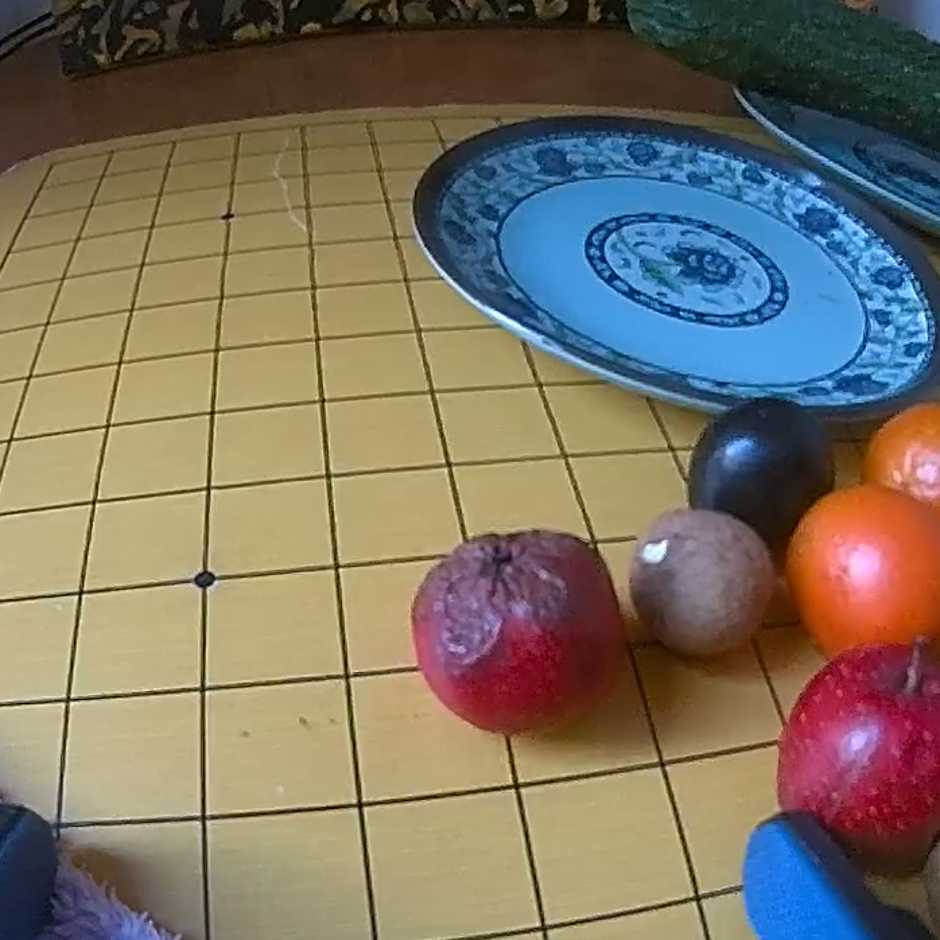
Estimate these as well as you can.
In reality, the red apple @ <519, 637> is 2.9 centimetres wide.
Along the camera's viewing axis, the red apple @ <519, 637> is 10.6 centimetres out.
The z-distance from the camera to the patterned plate @ <669, 260> is 20.1 centimetres.
A string stretched from the patterned plate @ <669, 260> to the red apple @ <519, 637> would measure 14.4 centimetres.
